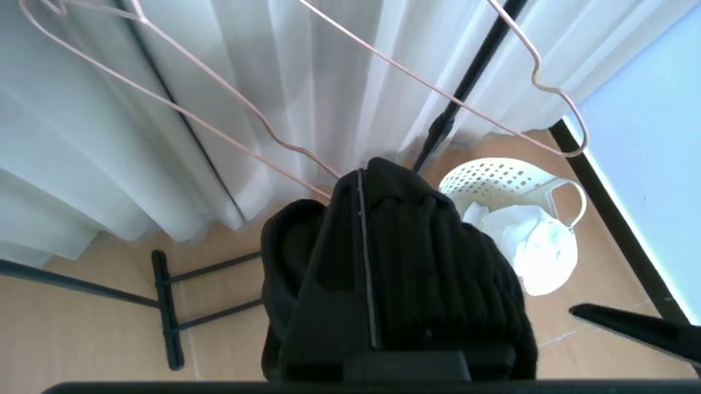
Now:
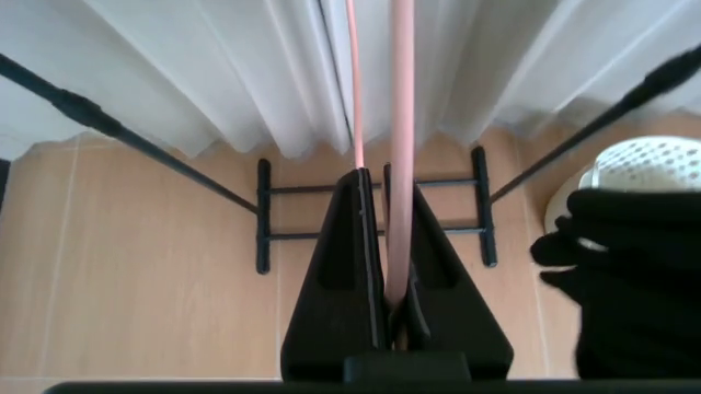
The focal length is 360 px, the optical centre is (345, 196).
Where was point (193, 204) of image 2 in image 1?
[82, 315]
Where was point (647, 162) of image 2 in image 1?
[479, 178]
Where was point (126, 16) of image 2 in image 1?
out of view
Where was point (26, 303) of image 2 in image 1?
out of view
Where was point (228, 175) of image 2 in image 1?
[119, 275]
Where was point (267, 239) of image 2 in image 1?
[176, 330]
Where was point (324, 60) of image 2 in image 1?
[195, 152]
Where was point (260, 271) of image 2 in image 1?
[173, 368]
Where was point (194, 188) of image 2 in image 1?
[81, 298]
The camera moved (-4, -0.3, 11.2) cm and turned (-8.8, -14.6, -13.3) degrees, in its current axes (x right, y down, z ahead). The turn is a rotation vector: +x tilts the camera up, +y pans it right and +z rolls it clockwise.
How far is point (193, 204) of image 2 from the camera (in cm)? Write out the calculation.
Match in image 1: (82, 315)
Lens distortion: small
Corrected for the turn = (82, 315) rotated by (8.8, 14.6, 13.3) degrees = (196, 201)
Shift in x = 196 - 193 = 3 px, too small to triangulate
Depth by eye: about 131.5 cm
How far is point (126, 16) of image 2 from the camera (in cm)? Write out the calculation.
Match in image 1: out of view, so can't triangulate
Depth by eye: about 65.4 cm
